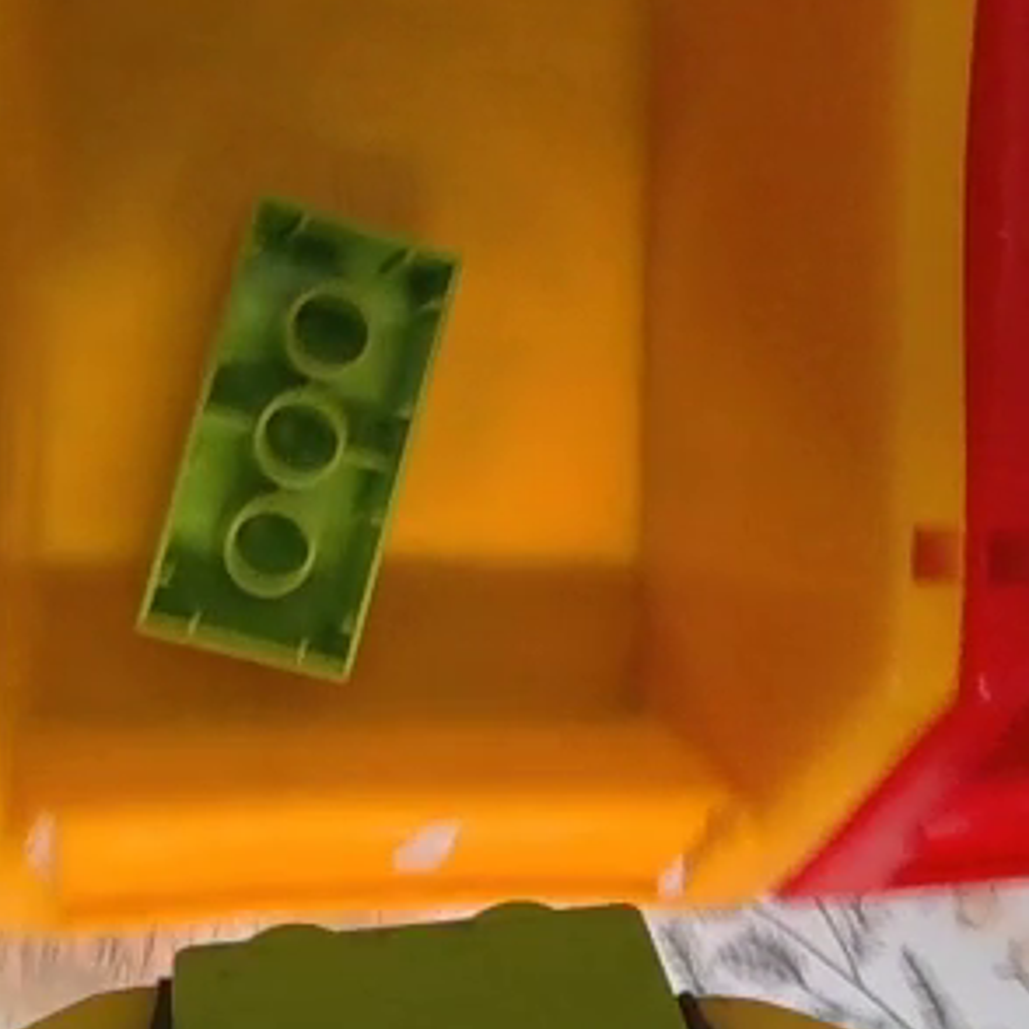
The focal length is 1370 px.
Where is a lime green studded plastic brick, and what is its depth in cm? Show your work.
Location: (323, 344)
Opposite edges: (242, 657), (354, 227)
Apparent size = sqrt((354 - 242)^2 + (657 - 227)^2) = 444 px
Real size: about 6.4 cm
Depth = focal length * real size / apparent size = 1370 * 6.4 / 444 = 19.7 cm
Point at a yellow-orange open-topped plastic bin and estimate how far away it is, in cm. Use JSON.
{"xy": [596, 15], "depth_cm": 22.4}
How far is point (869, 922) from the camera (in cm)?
24.8
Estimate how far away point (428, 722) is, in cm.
21.1
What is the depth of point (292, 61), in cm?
21.4
